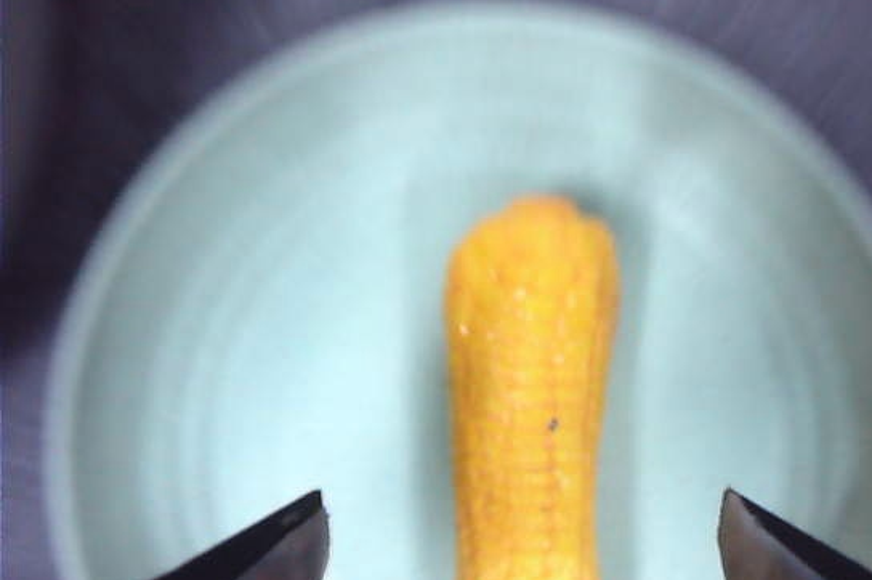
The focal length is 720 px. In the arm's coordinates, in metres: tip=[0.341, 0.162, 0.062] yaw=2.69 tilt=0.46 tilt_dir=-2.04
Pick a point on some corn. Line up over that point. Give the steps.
Corn: pixel (523, 526)
Where the gripper would land: (523, 498)
Error right in the picture ≈ 0.001 m
Error up in the picture ≈ -0.006 m
Picture right, in the arm's axes = (cos(yaw), sin(yaw)) = (cos(2.69), sin(2.69)) = (-0.900, 0.436)
Picture up, in the arm's axes = (-sin(yaw), cos(yaw)) = (-0.436, -0.900)
Move = error right · picture right + error up · picture up = 0.001 · (-0.900, 0.436) + (-0.006) · (-0.436, -0.900) = (0.002, 0.006) m
Goal = tip + move = (0.341, 0.162) + (0.002, 0.006) = (0.343, 0.168) m
Length of the move = √(0.002² + 0.006²) = 0.006 m
Already lined up (within 0.02 m)? 0.006 < 0.02, so yes
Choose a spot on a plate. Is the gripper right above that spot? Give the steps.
Plate: pixel (210, 354)
Where the gripper would land: (523, 498)
Error right in the picture ≈ -0.081 m
Error up in the picture ≈ 0.033 m
Picture right, in the arm's axes = (cos(yaw), sin(yaw)) = (cos(2.69), sin(2.69)) = (-0.900, 0.436)
Picture up, in the arm's axes = (-sin(yaw), cos(yaw)) = (-0.436, -0.900)
Move = error right · picture right + error up · picture up = -0.081 · (-0.900, 0.436) + 0.033 · (-0.436, -0.900) = (0.059, -0.065) m
Goal = tip + move = (0.341, 0.162) + (0.059, -0.065) = (0.400, 0.097) m
Length of the move = √(0.059² + (-0.065)²) = 0.088 m
Lined up (within 0.02 m)? 0.088 ≥ 0.02, so no
